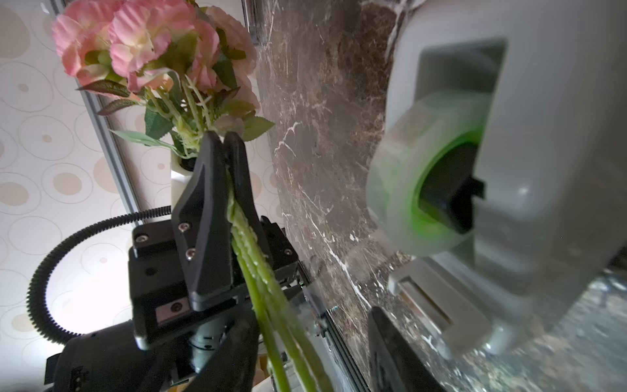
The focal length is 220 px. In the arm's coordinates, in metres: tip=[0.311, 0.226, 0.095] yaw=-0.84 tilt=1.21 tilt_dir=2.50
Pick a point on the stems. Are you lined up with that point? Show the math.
Stems: pixel (294, 339)
Spot straight below the gripper: (394, 286)
Error right in the picture ≈ 0.006 m (measured parallel to the ground, though from here the point appears left of the landing spot)
Error up in the picture ≈ 0.002 m
Picture right, in the arm's axes = (cos(yaw), sin(yaw)) = (cos(-0.84), sin(-0.84)) = (0.667, -0.745)
Picture up, in the arm's axes = (-sin(yaw), cos(yaw)) = (0.745, 0.667)
Move = error right × picture right + error up × picture up = 0.006 × (0.667, -0.745) + 0.002 × (0.745, 0.667) = (0.005, -0.003) m
Goal = tip + move = (0.311, 0.226) + (0.005, -0.003) = (0.316, 0.223) m
Length of the move = √(0.005² + (-0.003)²) = 0.006 m
Lined up (within 0.02 m)? 0.006 < 0.02, so yes
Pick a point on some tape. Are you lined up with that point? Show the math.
Tape: pixel (508, 169)
Spot straight below the gripper: (394, 286)
Error right in the picture ≈ 0.019 m
Error up in the picture ≈ 0.073 m
Picture right, in the arm's axes = (cos(yaw), sin(yaw)) = (cos(-0.84), sin(-0.84)) = (0.667, -0.745)
Picture up, in the arm's axes = (-sin(yaw), cos(yaw)) = (0.745, 0.667)
Move = error right × picture right + error up × picture up = 0.019 × (0.667, -0.745) + 0.073 × (0.745, 0.667) = (0.067, 0.035) m
Goal = tip + move = (0.311, 0.226) + (0.067, 0.035) = (0.378, 0.261) m
Length of the move = √(0.067² + 0.035²) = 0.076 m
Lined up (within 0.02 m)? 0.076 ≥ 0.02, so no
